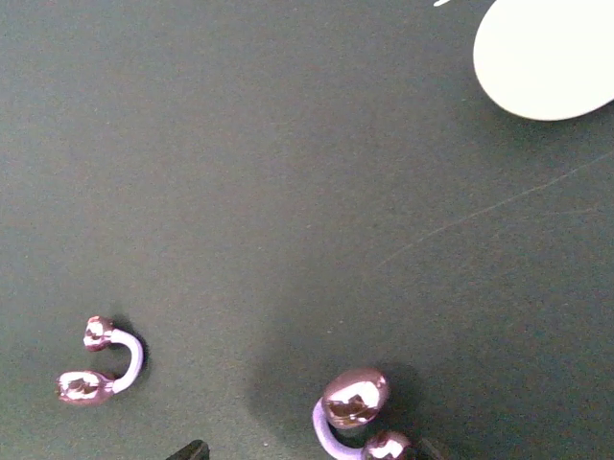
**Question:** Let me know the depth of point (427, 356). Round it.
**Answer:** Approximately 12 cm.

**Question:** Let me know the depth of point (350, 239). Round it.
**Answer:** Approximately 13 cm.

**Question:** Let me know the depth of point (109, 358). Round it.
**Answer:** Approximately 15 cm.

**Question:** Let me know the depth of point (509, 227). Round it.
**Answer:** Approximately 11 cm.

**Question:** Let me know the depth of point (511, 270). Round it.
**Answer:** Approximately 11 cm.

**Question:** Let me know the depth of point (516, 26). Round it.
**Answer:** Approximately 11 cm.

